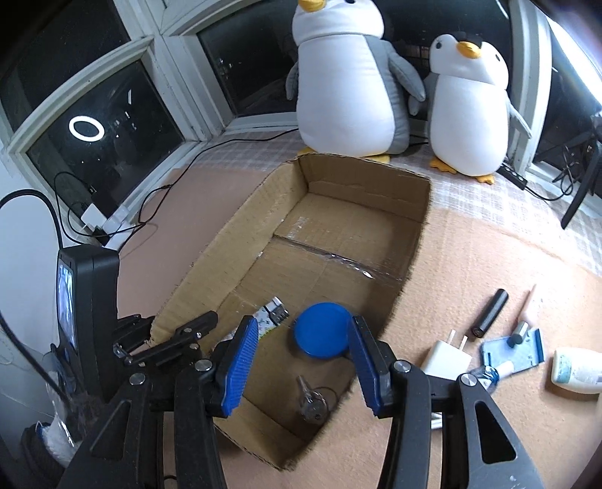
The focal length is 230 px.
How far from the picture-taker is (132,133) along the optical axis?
0.398m

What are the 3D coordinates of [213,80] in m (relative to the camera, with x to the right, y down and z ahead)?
(-0.226, -0.459, 0.424)

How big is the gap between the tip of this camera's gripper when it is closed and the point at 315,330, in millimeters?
58

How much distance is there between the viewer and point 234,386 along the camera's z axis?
0.243ft

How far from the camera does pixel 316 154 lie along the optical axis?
24.6 centimetres

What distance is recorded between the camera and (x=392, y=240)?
227mm

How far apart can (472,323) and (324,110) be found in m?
0.306

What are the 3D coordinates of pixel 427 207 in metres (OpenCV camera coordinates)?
(0.109, -0.047, 0.177)

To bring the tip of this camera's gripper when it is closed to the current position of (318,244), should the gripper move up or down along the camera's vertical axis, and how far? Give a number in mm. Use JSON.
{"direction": "up", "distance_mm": 55}

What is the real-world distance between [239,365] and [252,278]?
0.167 meters

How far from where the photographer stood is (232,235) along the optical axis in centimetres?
22.6

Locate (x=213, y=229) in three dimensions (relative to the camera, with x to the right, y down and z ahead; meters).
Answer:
(-0.129, -0.047, 0.319)

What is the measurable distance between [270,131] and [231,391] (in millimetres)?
522

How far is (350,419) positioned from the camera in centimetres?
15.3

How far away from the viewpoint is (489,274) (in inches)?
7.20

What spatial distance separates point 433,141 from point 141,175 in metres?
0.640

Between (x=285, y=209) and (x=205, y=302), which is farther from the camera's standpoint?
(x=285, y=209)

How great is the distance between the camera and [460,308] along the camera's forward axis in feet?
0.580

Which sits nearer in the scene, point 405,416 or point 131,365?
point 405,416

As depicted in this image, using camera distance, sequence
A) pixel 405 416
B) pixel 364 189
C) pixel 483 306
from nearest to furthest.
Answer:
pixel 405 416 < pixel 483 306 < pixel 364 189

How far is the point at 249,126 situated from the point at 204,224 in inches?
12.98

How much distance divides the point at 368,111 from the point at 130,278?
0.442 meters

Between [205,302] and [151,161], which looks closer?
[205,302]

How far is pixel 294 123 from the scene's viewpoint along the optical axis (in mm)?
439

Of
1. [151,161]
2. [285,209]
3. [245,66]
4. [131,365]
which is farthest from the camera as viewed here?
[151,161]

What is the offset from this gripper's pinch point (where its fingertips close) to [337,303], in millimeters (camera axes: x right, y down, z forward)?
(31, 2, 79)

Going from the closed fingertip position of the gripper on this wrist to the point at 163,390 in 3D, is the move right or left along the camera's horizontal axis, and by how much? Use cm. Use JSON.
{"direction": "left", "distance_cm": 5.0}
